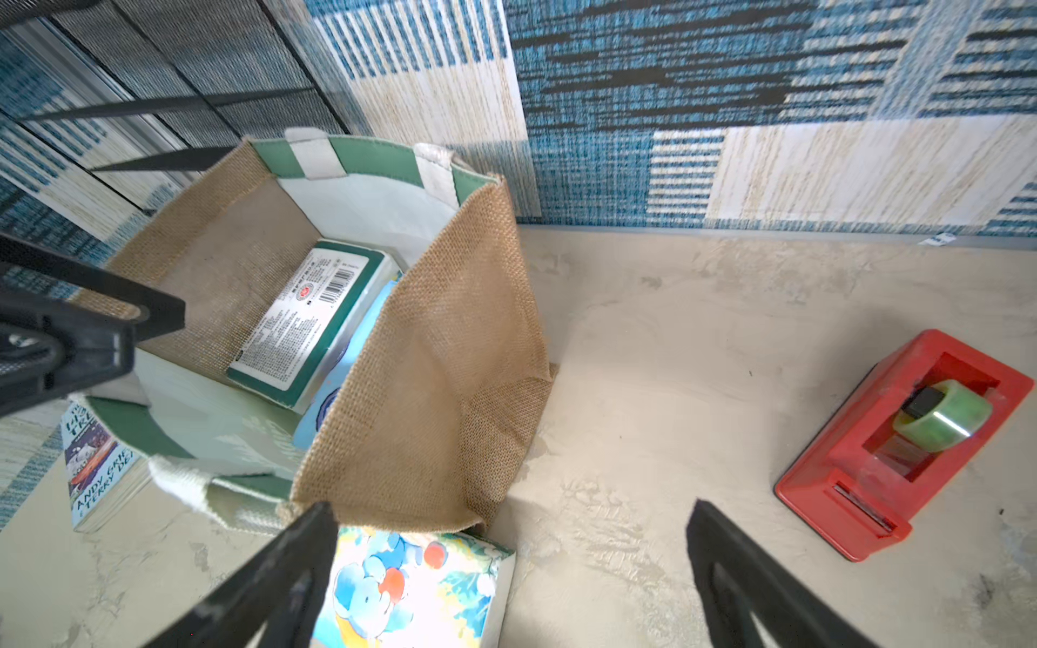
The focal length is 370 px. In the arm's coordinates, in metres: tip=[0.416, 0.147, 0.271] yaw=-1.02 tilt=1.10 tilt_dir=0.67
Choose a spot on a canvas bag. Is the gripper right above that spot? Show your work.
Canvas bag: pixel (412, 462)
Spot straight below the gripper: (584, 578)
Error right in the image ≈ -0.088 m
Error up in the image ≈ 0.049 m
Image right, in the arm's axes = (cos(yaw), sin(yaw)) = (cos(-1.02), sin(-1.02)) = (0.523, -0.852)
Image up, in the arm's axes = (-sin(yaw), cos(yaw)) = (0.852, 0.523)
Move = error right × image right + error up × image up = -0.088 × (0.523, -0.852) + 0.049 × (0.852, 0.523) = (-0.004, 0.101) m
Target = tip + move = (0.416, 0.147) + (-0.004, 0.101) = (0.412, 0.248) m
Length of the move = √((-0.004)² + 0.101²) = 0.101 m
Lined up (within 0.02 m)? 0.101 ≥ 0.02, so no
